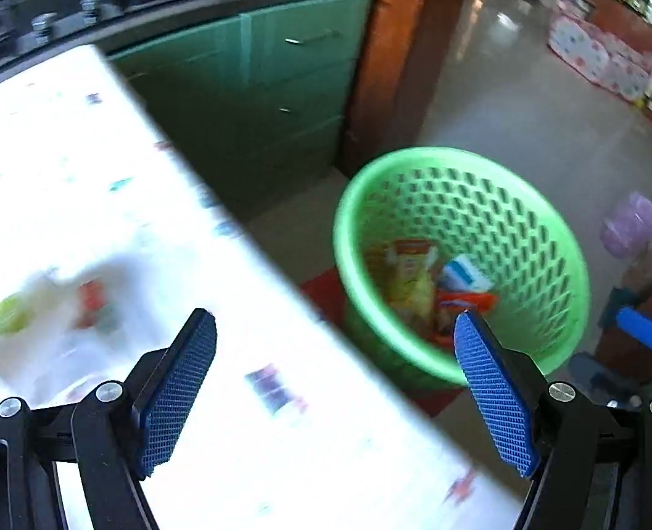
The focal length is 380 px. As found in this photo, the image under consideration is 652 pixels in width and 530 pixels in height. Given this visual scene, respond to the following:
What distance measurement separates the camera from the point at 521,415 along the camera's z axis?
73mm

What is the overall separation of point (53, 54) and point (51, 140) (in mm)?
283

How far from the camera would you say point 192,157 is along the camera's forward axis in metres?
0.851

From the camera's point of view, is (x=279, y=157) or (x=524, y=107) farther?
(x=524, y=107)

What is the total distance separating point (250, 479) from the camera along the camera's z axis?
0.655 feet

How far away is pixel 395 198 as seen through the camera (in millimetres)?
430

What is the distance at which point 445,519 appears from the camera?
0.640 feet

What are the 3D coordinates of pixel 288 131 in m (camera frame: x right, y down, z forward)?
(-0.109, -0.378, 1.037)

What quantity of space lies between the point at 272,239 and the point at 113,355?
0.998 metres

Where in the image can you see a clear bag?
(36,315)

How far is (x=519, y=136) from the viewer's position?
6.000ft

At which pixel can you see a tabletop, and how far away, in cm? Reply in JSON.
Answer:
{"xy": [210, 433], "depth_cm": 21.1}

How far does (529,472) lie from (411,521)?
175 mm

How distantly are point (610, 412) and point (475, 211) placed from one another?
0.418 meters

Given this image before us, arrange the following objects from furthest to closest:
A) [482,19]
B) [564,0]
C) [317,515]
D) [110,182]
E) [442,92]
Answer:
[564,0] > [482,19] > [442,92] > [110,182] > [317,515]

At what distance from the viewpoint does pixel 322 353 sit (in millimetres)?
250

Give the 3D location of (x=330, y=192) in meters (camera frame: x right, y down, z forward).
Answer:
(0.018, -0.258, 1.351)

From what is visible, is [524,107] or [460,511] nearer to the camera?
[460,511]

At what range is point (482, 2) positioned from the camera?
10.814 feet
